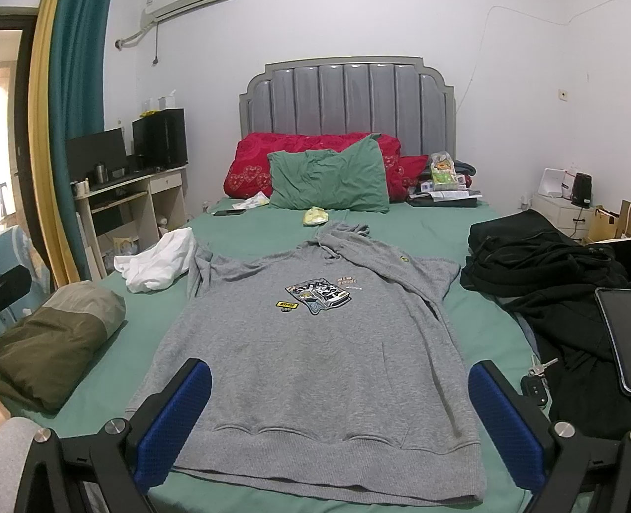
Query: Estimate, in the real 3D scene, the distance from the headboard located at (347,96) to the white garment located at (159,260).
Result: 163.4 centimeters
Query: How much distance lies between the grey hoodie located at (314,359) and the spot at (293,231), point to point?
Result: 70.7 centimeters
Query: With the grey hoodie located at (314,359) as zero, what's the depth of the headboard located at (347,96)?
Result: 134.6 centimeters
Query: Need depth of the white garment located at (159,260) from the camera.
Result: 77.3 centimeters
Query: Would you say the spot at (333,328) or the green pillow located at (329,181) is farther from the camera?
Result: the green pillow located at (329,181)
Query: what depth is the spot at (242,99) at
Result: 193.1 centimeters
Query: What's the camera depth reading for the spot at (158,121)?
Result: 180.0 centimeters
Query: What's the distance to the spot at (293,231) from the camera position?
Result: 113.7 centimeters
